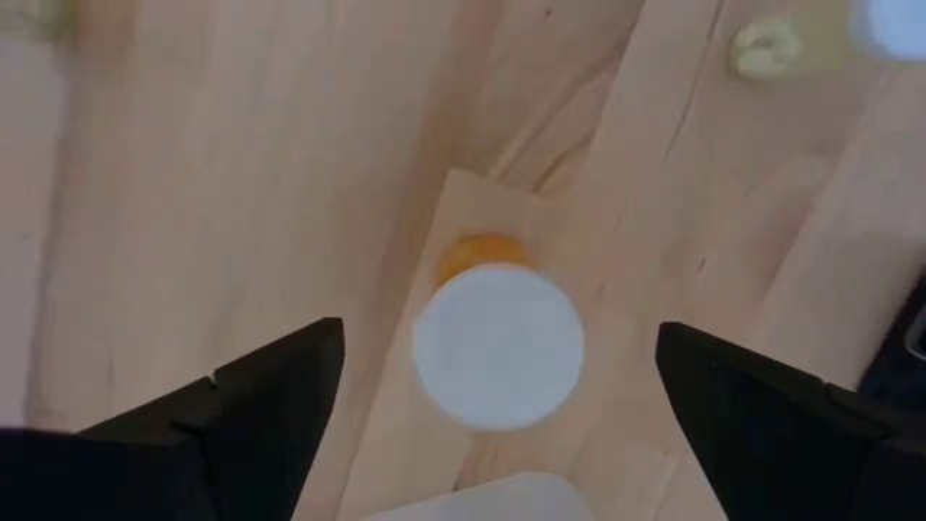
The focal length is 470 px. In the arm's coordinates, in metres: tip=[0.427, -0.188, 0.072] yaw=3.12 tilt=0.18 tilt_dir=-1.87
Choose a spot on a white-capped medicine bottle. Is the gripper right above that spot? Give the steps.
White-capped medicine bottle: at (499, 345)
Spot straight below the gripper: (503, 331)
Error right in the picture: about -0.001 m
Error up in the picture: about -0.004 m
Picture right, in the arm's axes = (cos(yaw), sin(yaw)) = (cos(3.12), sin(3.12)) = (-1.000, 0.022)
Picture up, in the arm's axes = (-sin(yaw), cos(yaw)) = (-0.022, -1.000)
Move = error right * picture right + error up * picture up = -0.001 * (-1.000, 0.022) + (-0.004) * (-0.022, -1.000) = (0.001, 0.004) m
New position = tip + move = (0.427, -0.188) + (0.001, 0.004) = (0.428, -0.184) m
Length of the move = sqrt(0.001^2 + 0.004^2) = 0.004 m
Lined up (within 0.02 m)? 0.004 < 0.02, so yes
